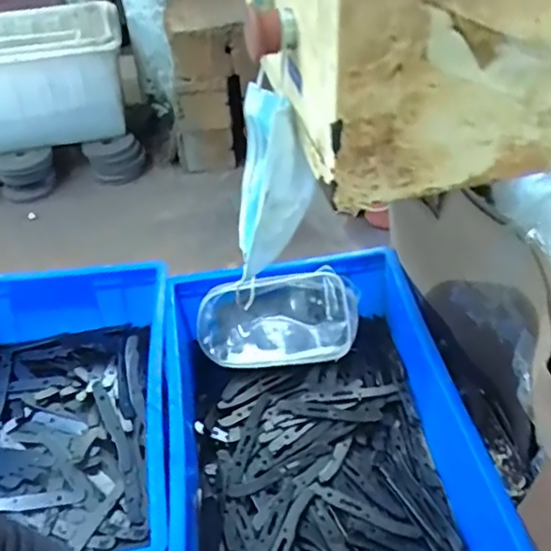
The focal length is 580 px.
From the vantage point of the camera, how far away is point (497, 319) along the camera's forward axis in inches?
21.87

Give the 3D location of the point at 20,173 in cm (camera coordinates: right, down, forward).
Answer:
(-87.1, -35.0, 198.0)

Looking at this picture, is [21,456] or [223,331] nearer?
[21,456]

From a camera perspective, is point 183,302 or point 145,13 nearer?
point 183,302

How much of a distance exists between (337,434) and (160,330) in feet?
0.78

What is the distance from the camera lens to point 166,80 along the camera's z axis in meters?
2.31

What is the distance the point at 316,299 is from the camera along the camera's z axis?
28.27 inches

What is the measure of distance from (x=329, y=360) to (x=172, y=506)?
28.4 centimetres

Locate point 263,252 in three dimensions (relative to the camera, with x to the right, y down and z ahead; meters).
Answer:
(-0.010, -0.020, 0.489)

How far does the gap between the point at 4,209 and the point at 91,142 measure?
16.97 inches

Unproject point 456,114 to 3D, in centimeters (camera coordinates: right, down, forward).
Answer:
(11.4, -10.1, 36.5)

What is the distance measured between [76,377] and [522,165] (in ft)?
1.88

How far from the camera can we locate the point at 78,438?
66.8 centimetres

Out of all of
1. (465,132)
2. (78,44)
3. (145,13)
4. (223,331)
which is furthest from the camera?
(145,13)

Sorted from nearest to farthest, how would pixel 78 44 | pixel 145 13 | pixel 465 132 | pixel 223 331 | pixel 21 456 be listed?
pixel 465 132
pixel 21 456
pixel 223 331
pixel 78 44
pixel 145 13

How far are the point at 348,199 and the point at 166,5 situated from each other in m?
2.25

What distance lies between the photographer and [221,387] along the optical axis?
72.6 cm

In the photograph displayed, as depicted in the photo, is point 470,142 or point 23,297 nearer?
point 470,142

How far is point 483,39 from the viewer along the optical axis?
33.3cm

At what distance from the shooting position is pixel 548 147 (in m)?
0.40

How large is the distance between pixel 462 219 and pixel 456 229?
0.02 m

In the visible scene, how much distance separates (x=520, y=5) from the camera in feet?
1.06

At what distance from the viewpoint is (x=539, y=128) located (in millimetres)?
387
